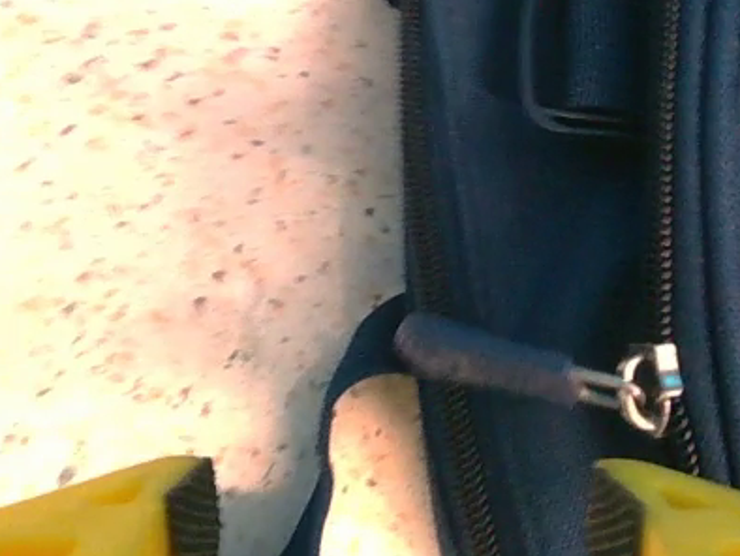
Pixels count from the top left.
the point at (690, 215) depth (from camera) - 106 millimetres.
the point at (397, 553) distance to camera - 161 millimetres.
the point at (216, 49) depth from viewpoint - 162 millimetres.
the point at (77, 496) distance from viewpoint - 80 millimetres.
